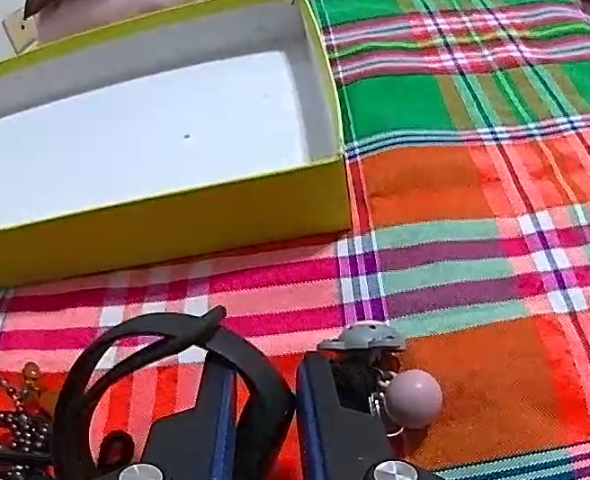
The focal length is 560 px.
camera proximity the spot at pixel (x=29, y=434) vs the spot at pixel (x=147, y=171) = the spot at pixel (x=29, y=434)
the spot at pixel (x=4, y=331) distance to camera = 185mm
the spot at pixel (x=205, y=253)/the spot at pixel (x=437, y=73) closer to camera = the spot at pixel (x=205, y=253)
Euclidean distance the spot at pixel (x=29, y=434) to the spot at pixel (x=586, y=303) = 173mm
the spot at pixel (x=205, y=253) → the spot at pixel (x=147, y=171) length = 59mm
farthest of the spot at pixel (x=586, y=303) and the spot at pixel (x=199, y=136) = the spot at pixel (x=199, y=136)
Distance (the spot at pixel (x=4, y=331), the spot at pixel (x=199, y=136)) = 119mm
